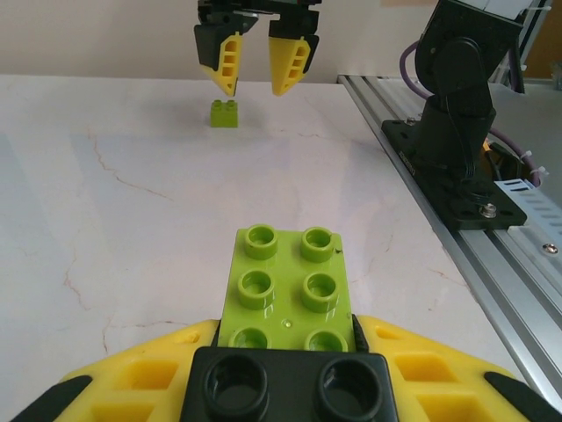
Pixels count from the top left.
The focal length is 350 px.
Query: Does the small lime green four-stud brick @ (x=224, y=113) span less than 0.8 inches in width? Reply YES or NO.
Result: NO.
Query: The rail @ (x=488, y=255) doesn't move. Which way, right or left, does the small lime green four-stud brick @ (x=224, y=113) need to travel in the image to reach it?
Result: Right.
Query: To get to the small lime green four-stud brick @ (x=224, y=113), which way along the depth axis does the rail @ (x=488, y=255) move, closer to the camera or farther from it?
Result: Farther.
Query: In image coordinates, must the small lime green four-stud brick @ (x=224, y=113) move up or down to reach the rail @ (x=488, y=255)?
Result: Down.
